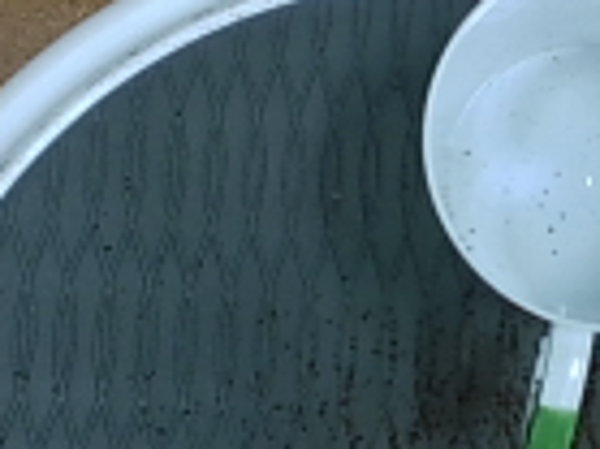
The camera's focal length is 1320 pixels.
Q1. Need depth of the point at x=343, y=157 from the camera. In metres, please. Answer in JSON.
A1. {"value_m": 0.329}

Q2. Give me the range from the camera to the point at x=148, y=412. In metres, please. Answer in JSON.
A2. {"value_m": 0.327}

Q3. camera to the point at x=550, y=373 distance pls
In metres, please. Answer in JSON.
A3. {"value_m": 0.246}

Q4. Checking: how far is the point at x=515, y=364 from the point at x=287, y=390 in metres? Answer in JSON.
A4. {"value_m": 0.057}

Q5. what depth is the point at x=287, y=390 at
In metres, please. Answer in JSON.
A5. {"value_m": 0.325}

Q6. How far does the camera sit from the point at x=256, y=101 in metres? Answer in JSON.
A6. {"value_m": 0.332}

